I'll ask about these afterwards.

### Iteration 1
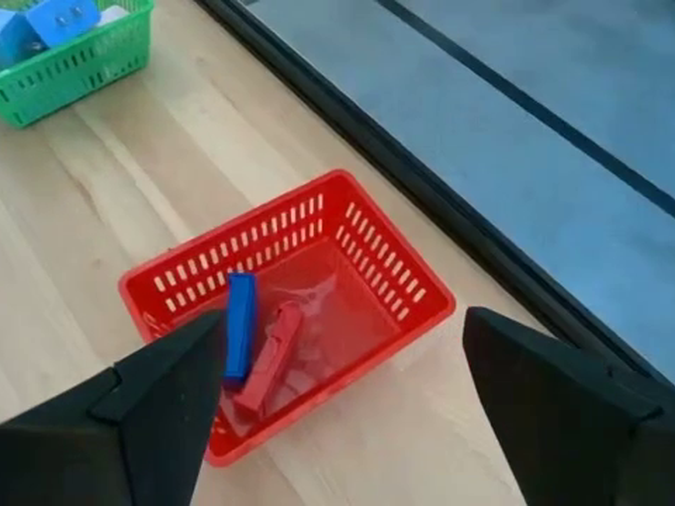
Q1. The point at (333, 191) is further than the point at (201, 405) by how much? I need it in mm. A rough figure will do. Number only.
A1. 206

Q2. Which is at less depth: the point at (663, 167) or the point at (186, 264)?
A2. point at (186, 264)


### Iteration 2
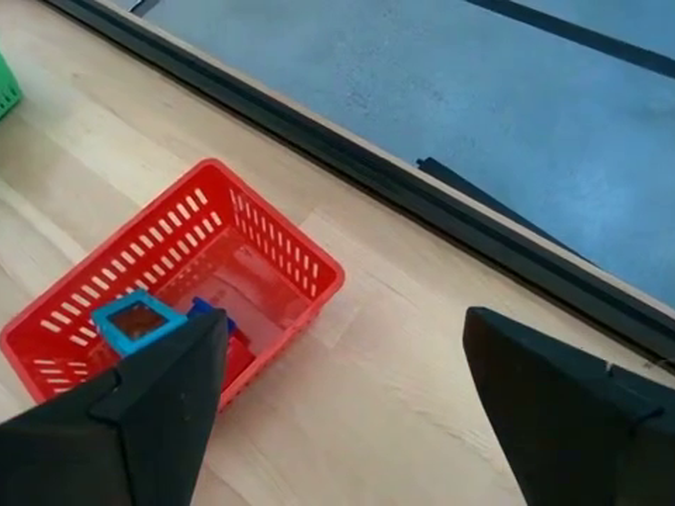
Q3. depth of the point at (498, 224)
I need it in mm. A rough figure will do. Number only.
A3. 283

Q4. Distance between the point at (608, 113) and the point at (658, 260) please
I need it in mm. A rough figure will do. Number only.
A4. 461

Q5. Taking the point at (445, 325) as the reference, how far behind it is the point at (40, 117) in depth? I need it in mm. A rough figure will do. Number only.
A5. 80

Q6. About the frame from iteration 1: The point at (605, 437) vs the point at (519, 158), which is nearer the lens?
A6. point at (605, 437)

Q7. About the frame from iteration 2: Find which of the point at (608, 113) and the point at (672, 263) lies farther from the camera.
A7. point at (608, 113)


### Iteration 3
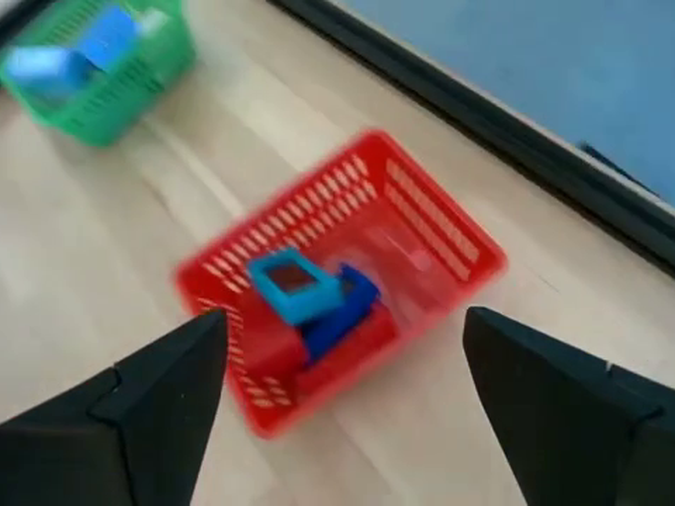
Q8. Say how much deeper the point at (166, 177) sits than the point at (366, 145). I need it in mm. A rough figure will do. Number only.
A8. 90

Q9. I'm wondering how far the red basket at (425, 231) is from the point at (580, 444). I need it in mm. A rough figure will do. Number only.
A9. 217

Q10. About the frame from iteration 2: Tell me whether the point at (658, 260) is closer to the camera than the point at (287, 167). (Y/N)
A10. N

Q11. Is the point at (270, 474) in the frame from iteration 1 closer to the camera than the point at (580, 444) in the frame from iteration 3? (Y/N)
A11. N


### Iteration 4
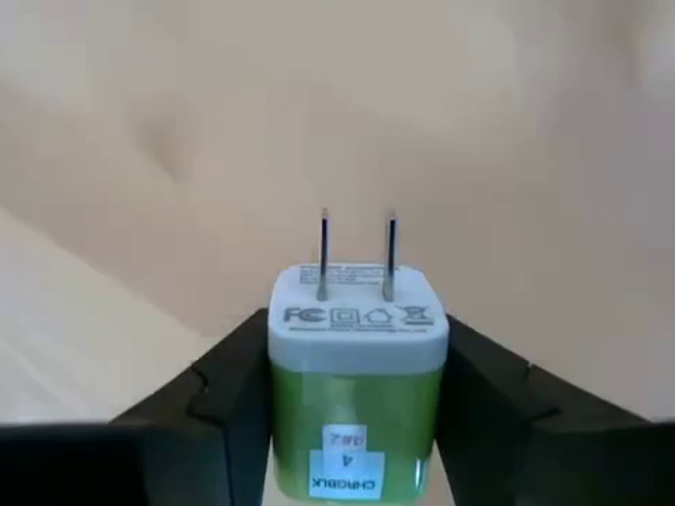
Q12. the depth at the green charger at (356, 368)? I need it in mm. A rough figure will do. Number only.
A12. 77

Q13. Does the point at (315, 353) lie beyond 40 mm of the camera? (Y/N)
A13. Y


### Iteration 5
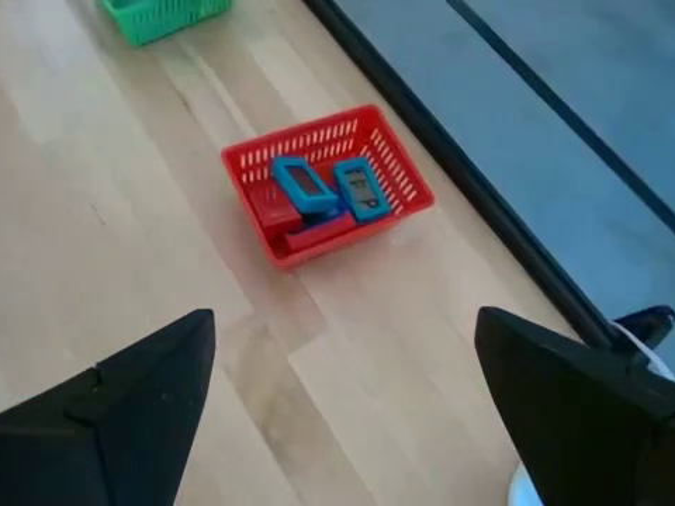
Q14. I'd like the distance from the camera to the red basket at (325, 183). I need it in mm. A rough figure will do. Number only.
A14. 437

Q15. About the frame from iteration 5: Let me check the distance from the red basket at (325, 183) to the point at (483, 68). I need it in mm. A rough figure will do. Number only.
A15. 1574

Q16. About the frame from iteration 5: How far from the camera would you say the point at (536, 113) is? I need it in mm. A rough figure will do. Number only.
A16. 1721


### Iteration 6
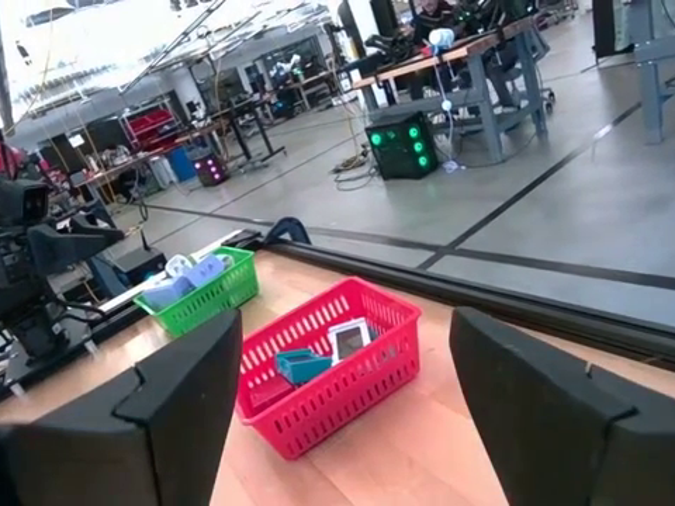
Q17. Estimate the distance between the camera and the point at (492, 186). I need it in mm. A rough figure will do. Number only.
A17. 2975

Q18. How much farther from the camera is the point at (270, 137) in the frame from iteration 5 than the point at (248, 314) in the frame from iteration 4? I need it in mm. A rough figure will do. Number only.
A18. 229

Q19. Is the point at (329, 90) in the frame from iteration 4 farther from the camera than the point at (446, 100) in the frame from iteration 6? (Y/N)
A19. N

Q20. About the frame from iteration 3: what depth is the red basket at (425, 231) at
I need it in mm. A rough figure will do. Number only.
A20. 284

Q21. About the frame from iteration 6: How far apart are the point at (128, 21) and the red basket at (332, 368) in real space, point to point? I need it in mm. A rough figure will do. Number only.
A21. 5523

